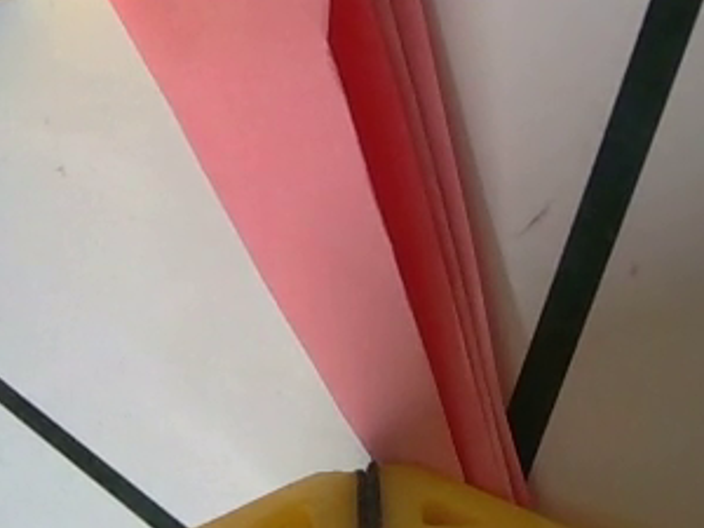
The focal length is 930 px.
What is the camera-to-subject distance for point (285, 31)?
0.09 m

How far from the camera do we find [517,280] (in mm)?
84

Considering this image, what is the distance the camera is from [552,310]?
3.26 inches

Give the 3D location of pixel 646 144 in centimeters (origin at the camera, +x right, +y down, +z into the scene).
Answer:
(2.4, -1.0, 7.4)

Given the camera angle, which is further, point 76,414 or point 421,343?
point 76,414

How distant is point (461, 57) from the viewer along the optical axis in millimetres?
82

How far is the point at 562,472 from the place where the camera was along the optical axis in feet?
0.28

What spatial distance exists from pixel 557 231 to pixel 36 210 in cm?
7.2

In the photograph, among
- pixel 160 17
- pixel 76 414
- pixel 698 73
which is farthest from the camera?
pixel 76 414

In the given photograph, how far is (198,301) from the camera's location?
0.11 m

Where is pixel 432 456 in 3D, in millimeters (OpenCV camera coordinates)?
(8, 18, 91)

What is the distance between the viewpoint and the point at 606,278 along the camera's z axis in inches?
3.12

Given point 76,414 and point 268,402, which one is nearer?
point 268,402

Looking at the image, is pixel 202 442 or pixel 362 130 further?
pixel 202 442

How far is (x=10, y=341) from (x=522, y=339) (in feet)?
0.26

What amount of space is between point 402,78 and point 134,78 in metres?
0.04

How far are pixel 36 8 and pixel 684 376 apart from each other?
86mm

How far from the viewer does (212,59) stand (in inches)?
3.78

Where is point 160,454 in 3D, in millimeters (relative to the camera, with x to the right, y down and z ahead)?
(-24, 24, 118)

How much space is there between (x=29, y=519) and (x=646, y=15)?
112 millimetres

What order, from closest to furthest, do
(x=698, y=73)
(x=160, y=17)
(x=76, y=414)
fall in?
(x=698, y=73) < (x=160, y=17) < (x=76, y=414)

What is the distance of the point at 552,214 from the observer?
0.08m

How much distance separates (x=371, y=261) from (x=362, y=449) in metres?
0.02
